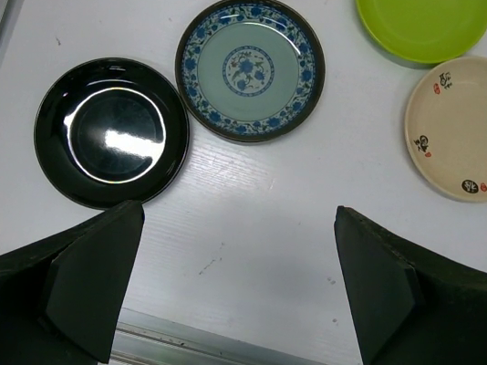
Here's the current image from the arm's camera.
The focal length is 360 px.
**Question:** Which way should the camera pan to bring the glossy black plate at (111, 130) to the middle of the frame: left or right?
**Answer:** left

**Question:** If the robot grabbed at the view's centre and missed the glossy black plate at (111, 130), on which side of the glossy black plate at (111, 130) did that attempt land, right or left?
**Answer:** right

